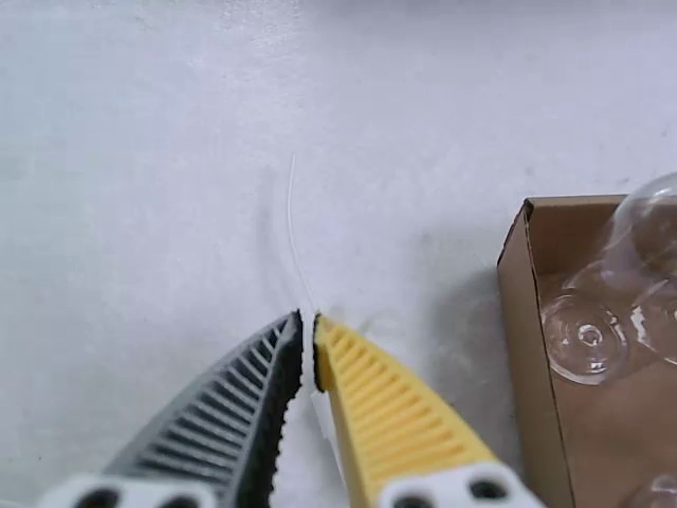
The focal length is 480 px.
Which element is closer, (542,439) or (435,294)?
(542,439)

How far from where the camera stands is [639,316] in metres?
0.20

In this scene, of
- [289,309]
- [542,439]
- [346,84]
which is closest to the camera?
[542,439]

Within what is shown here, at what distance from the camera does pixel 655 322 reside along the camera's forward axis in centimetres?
19.6

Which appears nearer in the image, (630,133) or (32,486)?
(32,486)

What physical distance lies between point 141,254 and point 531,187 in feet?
0.61

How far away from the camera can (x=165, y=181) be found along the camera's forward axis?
0.776 ft

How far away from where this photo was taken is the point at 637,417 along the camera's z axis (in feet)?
0.60

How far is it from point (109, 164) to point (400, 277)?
0.16 metres

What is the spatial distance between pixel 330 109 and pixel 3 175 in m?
0.17

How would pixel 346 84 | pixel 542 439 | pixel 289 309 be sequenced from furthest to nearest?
pixel 346 84 → pixel 289 309 → pixel 542 439

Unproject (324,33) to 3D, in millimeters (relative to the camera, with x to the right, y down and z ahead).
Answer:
(-9, -131, 283)

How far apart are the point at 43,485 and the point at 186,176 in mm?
142

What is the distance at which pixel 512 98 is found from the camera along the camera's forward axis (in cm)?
25.6

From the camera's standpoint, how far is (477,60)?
26.9cm

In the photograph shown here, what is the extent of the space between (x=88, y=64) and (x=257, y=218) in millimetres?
149

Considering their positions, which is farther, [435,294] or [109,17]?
[109,17]

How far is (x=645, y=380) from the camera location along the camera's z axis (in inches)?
7.47

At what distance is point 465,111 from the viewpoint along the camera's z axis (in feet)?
0.83

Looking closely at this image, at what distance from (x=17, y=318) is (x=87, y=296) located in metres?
0.03

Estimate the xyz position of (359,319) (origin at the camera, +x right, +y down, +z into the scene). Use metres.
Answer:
(0.008, 0.027, 0.200)

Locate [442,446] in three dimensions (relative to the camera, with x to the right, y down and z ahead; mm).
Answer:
(18, 34, 84)

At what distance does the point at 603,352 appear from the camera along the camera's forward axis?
0.638ft
